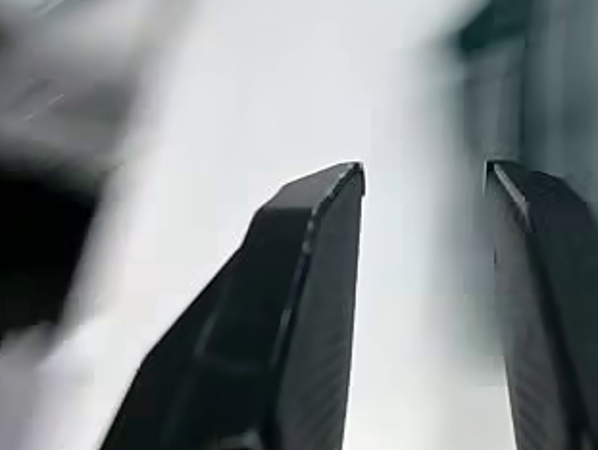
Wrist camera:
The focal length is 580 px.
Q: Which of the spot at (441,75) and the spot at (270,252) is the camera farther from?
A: spot at (441,75)
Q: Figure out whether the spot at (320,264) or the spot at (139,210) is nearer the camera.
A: spot at (320,264)
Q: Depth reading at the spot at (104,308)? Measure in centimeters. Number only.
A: 21.1
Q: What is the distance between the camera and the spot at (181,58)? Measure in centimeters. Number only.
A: 22.4
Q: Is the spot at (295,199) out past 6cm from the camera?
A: yes
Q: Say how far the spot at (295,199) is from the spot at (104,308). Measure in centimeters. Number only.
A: 14.9
